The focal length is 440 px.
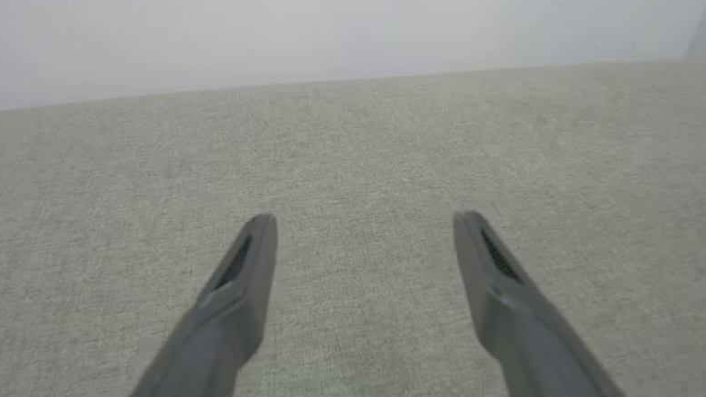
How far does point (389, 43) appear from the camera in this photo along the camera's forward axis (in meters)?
0.54

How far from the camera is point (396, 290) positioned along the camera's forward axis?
7.92 inches

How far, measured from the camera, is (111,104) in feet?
1.16

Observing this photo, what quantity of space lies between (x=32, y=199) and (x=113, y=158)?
5.0 cm

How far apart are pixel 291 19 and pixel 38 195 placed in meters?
0.33

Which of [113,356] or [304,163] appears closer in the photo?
[113,356]

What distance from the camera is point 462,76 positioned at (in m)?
0.38

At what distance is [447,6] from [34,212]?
0.47 m

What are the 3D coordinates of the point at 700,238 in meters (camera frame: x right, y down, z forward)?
(0.176, 0.021, 0.220)

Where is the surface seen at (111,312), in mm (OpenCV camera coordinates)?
(-103, 48, 197)

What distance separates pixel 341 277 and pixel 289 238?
3.6cm

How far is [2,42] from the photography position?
0.45 meters

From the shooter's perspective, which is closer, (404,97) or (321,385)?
(321,385)

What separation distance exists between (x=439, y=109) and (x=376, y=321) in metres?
0.19

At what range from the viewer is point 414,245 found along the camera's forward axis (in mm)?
220

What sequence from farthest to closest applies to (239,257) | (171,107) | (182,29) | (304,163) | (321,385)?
(182,29) → (171,107) → (304,163) → (321,385) → (239,257)

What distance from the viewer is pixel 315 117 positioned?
0.32 metres

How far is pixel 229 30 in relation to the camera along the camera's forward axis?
0.49 meters

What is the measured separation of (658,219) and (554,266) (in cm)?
7.3

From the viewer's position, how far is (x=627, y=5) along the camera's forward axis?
581 millimetres

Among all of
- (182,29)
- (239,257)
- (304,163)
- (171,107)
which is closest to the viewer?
(239,257)

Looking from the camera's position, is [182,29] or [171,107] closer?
[171,107]

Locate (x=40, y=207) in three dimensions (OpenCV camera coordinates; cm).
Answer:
(-17.5, 0.5, 25.2)
